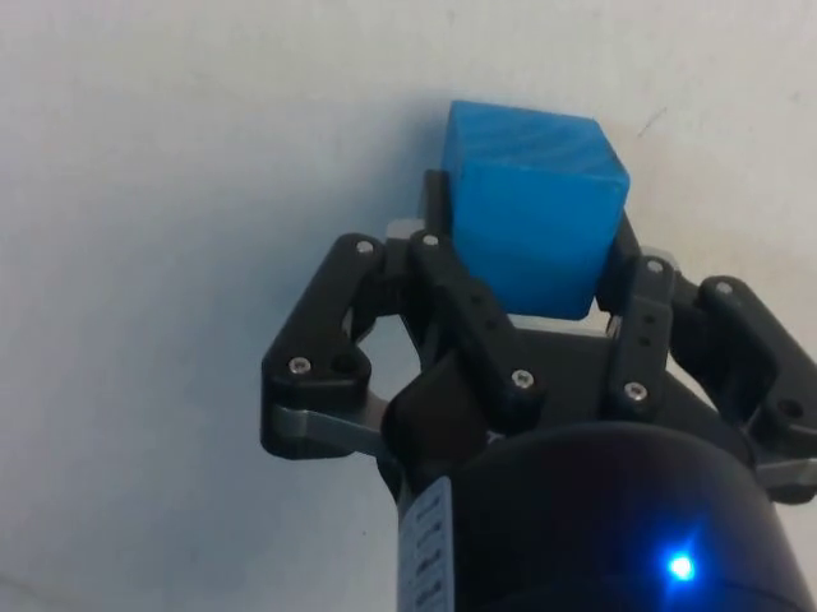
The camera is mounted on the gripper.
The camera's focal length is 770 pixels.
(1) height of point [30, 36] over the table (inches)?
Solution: 0.0 inches.
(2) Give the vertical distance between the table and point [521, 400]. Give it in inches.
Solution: 6.7 inches.
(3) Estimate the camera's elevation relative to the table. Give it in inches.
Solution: 11.1 inches.
